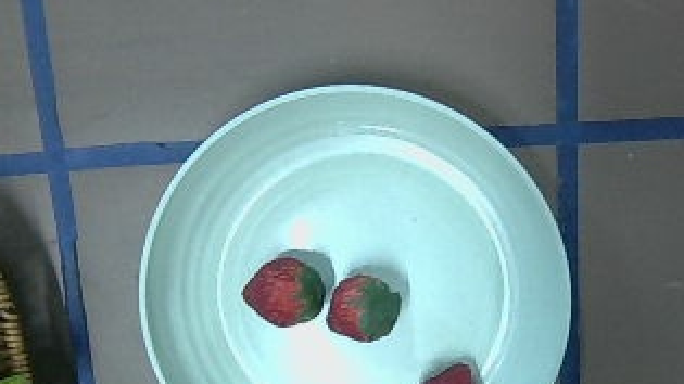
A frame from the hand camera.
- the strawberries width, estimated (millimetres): 32
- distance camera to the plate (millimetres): 469
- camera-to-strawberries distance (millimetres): 453
